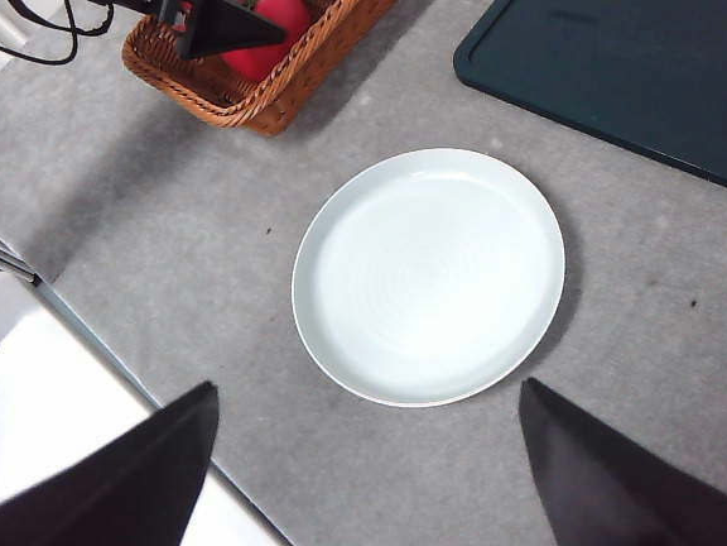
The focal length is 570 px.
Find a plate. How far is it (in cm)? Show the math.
Location: (427, 282)
Edges: (293, 278), (563, 278)
Size in the image = 563 - 293 = 270 px
True size ~ 18.4 cm
Distance from the camera = focal length * true size / size in the image = 570 * 18.4 / 270 = 38.8 cm
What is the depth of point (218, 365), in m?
0.422
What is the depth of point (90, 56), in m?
0.653
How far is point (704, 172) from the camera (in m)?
0.351
